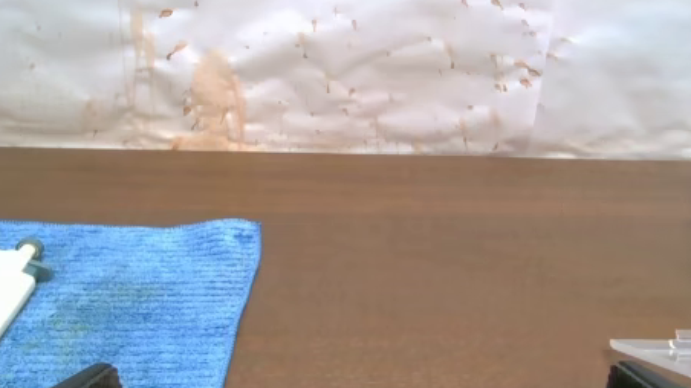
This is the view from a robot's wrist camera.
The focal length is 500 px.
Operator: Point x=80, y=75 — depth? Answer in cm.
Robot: 57.5 centimeters
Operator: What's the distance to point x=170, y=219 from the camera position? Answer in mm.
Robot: 467 millimeters
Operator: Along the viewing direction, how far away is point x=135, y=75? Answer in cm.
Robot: 57.7 centimeters
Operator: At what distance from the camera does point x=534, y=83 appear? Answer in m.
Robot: 0.594 meters
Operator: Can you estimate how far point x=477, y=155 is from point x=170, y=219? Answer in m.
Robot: 0.378 meters
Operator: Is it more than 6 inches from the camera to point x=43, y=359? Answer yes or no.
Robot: Yes
